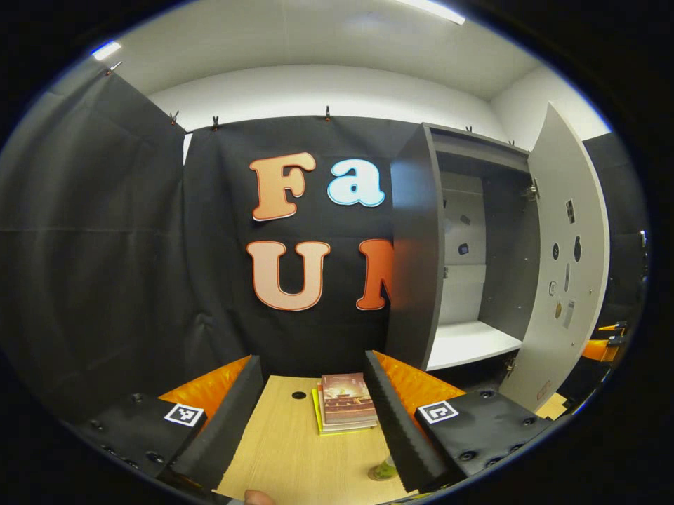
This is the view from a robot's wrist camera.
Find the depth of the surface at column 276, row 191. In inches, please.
34.5 in.

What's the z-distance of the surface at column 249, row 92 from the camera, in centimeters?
94.9 cm.

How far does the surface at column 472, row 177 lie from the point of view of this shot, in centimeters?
73.6 cm.

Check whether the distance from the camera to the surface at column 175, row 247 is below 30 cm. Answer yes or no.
No.

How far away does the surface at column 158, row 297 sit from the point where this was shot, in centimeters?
57.8 cm.

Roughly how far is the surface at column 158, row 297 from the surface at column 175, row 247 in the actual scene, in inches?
9.9 in.

